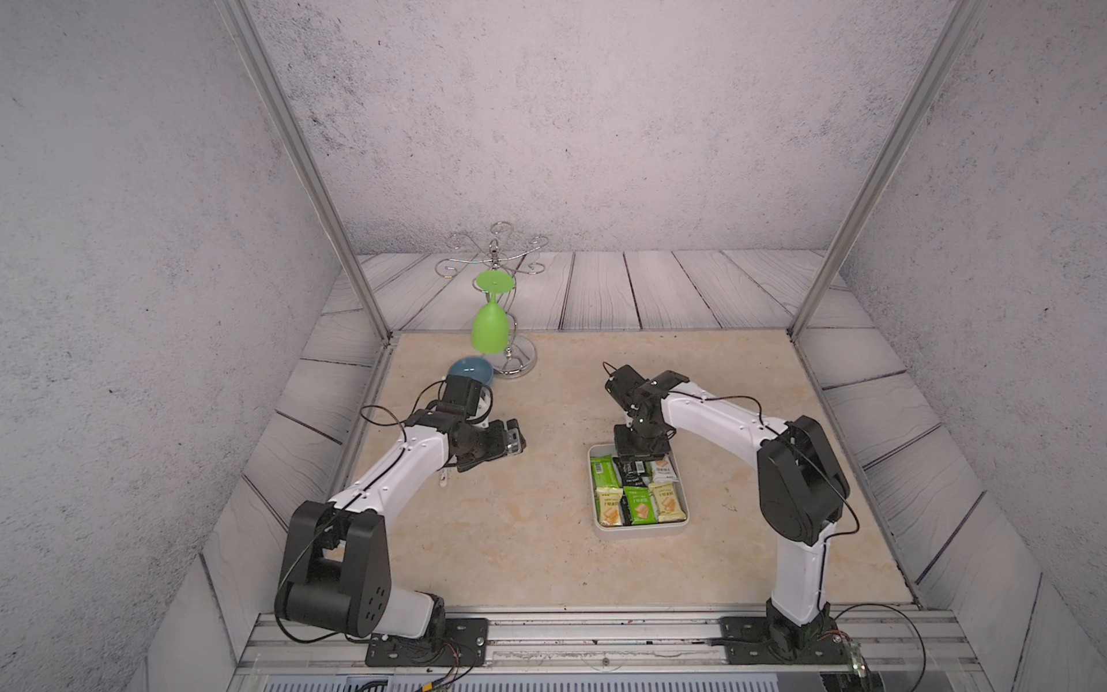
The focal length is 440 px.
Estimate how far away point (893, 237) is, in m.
0.905
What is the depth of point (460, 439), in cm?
65.7
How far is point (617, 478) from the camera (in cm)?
92.8
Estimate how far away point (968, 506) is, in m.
0.741
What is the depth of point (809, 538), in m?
0.512
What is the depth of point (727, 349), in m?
1.199
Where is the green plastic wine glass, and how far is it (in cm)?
(489, 331), 90.9 cm
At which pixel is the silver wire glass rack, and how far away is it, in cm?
(518, 359), 122.1 cm
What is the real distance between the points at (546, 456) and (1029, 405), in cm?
81.7
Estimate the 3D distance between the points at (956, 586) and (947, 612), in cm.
5.5
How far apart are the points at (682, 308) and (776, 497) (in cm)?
77.6
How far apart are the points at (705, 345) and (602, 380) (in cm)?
31.6
